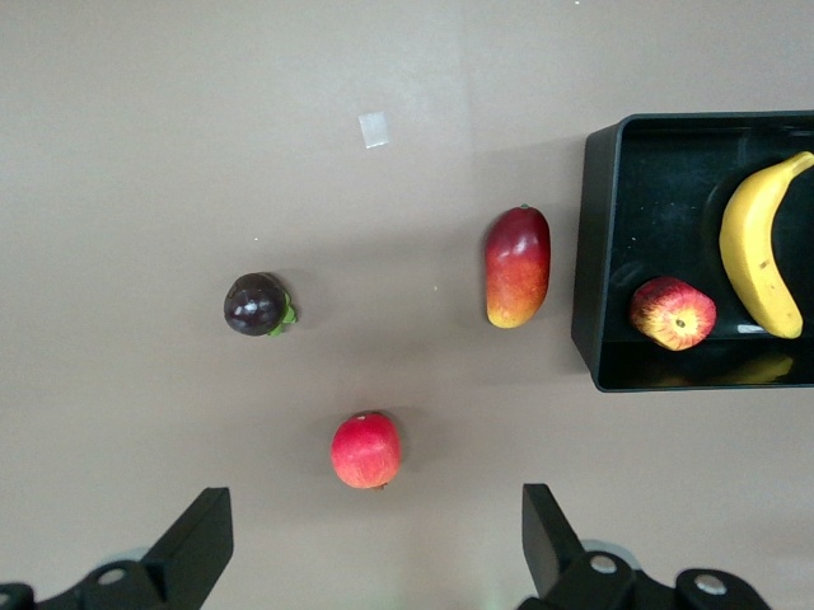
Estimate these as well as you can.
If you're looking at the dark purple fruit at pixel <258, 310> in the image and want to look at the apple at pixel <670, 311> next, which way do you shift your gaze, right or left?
right
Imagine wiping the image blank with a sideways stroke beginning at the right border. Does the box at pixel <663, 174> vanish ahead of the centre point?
yes
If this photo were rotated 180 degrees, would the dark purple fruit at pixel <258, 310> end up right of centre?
yes
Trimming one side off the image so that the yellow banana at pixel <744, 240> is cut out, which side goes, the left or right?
right
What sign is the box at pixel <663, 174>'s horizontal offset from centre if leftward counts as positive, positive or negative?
negative
